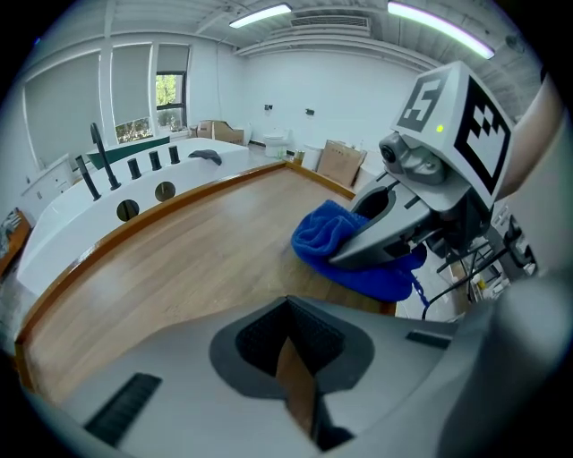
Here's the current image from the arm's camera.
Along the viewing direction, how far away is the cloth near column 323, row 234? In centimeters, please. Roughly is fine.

13

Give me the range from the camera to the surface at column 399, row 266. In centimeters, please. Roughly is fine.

11

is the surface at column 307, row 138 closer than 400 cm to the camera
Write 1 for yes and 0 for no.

1

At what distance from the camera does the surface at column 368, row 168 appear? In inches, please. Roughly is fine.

74

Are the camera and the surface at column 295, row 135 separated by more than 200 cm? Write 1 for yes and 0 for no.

1

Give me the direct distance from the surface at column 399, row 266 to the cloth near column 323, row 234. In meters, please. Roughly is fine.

0.08

